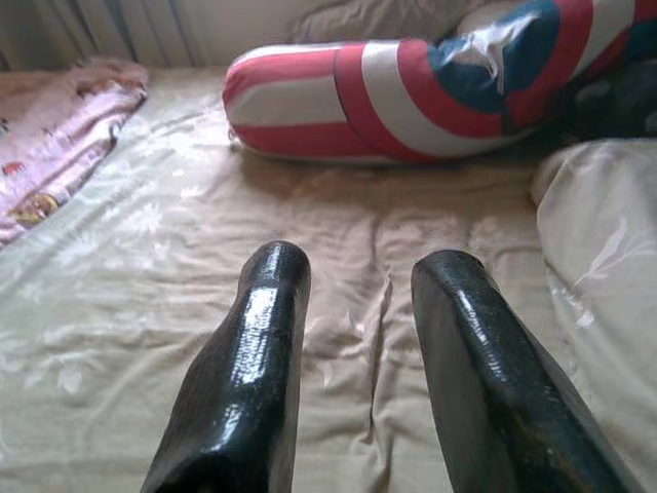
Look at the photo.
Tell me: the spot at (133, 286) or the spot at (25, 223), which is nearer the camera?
The spot at (133, 286).
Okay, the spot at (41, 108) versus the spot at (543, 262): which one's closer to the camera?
The spot at (543, 262).
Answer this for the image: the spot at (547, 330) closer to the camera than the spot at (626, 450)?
No.
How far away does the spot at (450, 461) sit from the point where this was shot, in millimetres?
81 mm.
